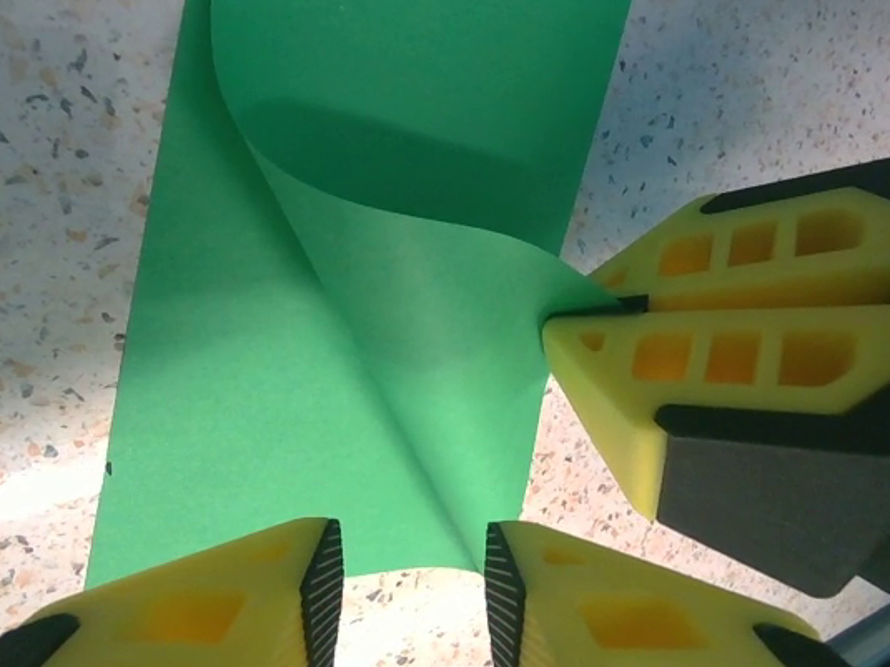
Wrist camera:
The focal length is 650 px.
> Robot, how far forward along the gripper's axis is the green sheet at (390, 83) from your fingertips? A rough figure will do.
approx. 0.07 meters
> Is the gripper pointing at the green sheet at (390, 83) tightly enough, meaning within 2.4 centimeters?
no
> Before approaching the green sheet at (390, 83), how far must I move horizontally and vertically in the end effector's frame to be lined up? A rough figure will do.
left: 0.01 meters and up: 0.05 meters
